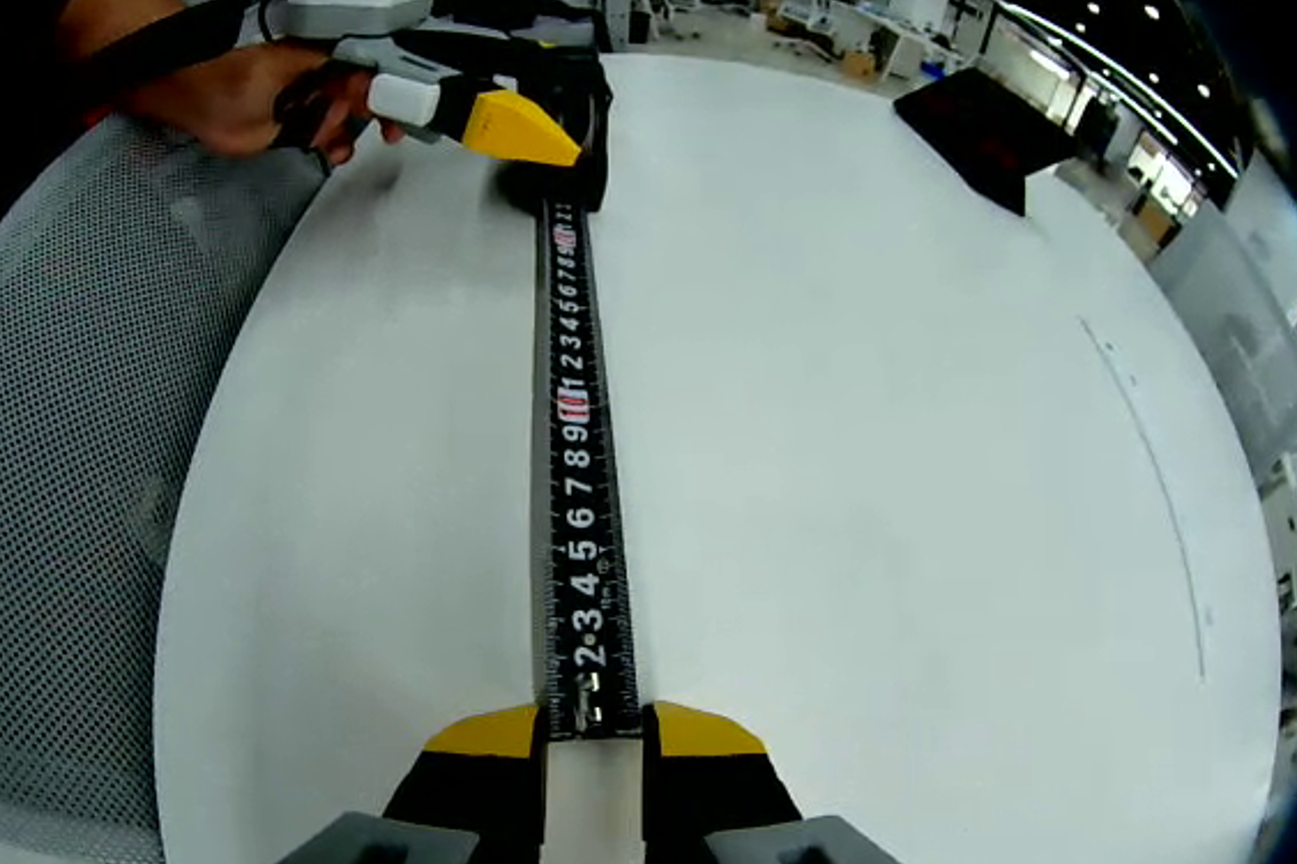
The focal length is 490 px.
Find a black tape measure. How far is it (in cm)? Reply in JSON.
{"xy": [593, 696], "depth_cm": 10.5}
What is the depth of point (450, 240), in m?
0.221
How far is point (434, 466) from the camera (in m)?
0.161
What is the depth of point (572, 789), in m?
0.113
